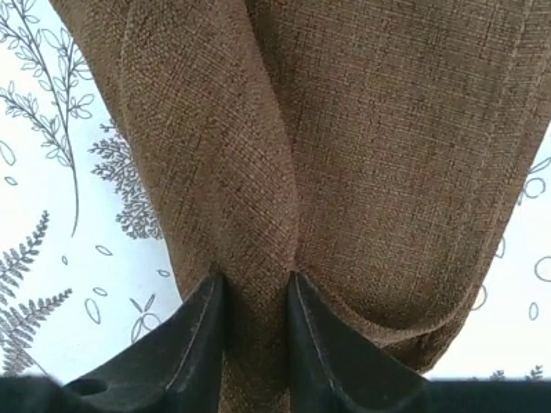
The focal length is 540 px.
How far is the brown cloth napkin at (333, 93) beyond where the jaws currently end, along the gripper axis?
0.043 m
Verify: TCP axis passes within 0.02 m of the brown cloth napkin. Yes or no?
no
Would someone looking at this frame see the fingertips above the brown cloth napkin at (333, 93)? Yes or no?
no
